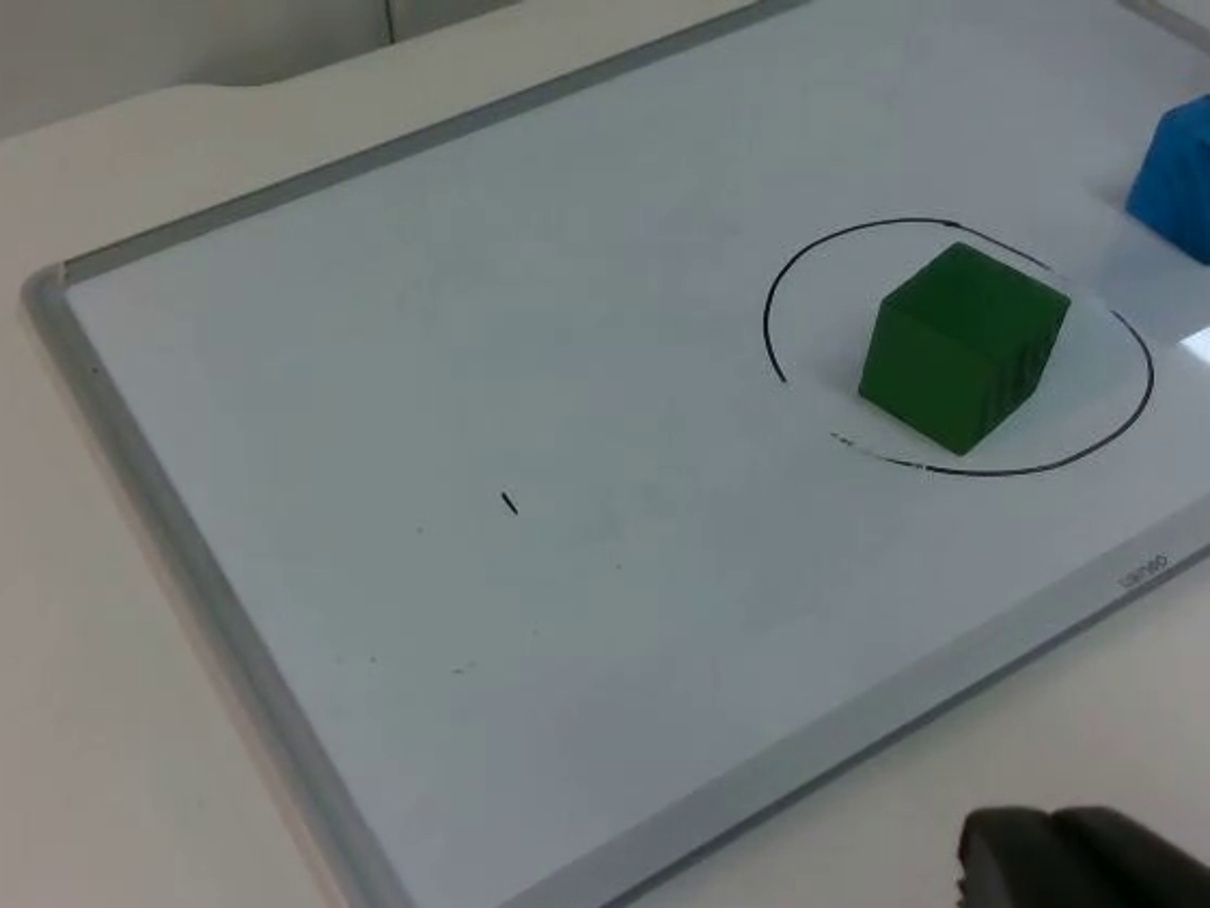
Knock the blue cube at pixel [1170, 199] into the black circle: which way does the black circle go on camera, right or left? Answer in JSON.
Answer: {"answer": "left"}
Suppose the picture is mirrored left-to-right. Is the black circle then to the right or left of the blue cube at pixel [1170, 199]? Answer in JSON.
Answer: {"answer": "right"}
